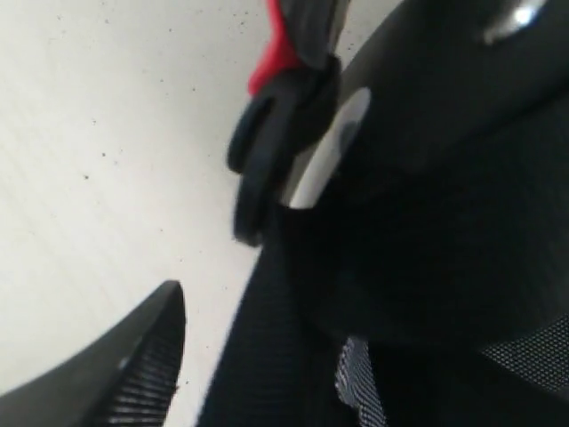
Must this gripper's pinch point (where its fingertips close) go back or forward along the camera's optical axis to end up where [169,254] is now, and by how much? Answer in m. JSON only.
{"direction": "forward", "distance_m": 0.087}

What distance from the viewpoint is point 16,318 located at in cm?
20.4

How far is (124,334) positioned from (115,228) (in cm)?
12.2

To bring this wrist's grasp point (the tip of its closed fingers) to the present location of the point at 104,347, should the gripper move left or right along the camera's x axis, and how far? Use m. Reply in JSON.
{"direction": "left", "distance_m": 0.033}

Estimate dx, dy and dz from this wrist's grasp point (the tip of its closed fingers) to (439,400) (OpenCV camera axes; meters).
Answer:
(0.027, 0.003, -0.045)

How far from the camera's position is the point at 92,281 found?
0.20 metres

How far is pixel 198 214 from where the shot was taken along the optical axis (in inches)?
8.04

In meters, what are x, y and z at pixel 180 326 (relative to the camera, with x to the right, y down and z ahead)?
(-0.025, 0.032, 0.109)

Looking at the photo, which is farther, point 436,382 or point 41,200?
point 41,200

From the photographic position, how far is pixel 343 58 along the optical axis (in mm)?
192

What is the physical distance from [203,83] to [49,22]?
6.2cm

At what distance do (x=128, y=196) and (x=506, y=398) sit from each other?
0.17 m

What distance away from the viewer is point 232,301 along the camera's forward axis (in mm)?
219

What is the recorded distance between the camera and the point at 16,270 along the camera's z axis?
7.81 inches

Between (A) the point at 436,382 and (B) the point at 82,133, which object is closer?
(A) the point at 436,382

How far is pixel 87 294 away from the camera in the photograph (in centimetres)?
20.7

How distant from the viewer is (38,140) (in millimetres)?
185

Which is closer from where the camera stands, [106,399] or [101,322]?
[106,399]

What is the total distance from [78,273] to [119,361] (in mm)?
142

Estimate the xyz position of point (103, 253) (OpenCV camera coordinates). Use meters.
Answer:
(-0.082, 0.027, 0.202)

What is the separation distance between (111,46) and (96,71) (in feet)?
0.04

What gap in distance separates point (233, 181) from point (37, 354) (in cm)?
12.5

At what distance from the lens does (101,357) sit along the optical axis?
7.9 centimetres

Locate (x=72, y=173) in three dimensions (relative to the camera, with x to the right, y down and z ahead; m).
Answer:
(-0.091, -0.009, 0.190)

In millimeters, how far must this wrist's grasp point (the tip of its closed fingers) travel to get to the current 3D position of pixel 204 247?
97
